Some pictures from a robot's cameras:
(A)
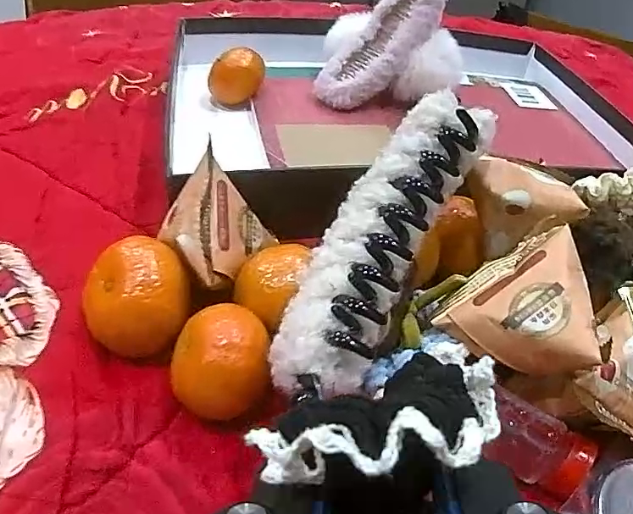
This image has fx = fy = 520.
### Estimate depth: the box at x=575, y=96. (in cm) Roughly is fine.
Roughly 37 centimeters.

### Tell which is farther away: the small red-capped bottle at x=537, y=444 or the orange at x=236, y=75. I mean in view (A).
The orange.

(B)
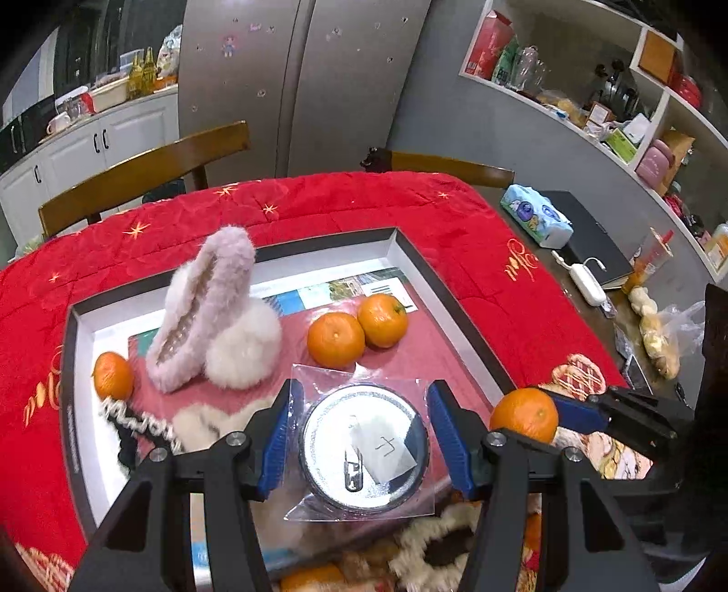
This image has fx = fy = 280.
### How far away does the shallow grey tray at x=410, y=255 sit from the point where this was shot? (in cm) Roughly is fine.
Roughly 25 centimeters.

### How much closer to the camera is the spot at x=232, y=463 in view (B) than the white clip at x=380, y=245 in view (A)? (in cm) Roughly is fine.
10 centimeters.

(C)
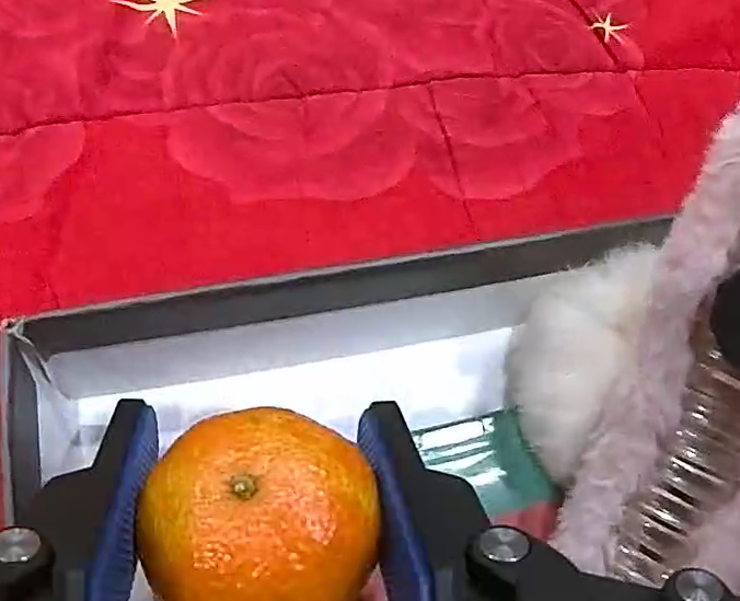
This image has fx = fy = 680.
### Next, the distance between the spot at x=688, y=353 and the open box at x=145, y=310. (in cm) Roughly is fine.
Roughly 10 centimeters.

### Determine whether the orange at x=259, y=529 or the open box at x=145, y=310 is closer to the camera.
The orange.

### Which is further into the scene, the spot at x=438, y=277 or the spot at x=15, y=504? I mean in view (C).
The spot at x=438, y=277.

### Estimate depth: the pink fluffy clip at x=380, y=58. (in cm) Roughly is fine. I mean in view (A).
Roughly 32 centimeters.

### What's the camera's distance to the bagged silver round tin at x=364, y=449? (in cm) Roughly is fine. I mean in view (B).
Roughly 9 centimeters.

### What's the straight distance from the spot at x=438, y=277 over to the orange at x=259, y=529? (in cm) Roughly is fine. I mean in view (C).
Roughly 6 centimeters.

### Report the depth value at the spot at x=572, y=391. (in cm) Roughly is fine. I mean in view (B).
Roughly 23 centimeters.

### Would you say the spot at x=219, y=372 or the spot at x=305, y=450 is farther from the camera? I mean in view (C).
The spot at x=219, y=372.

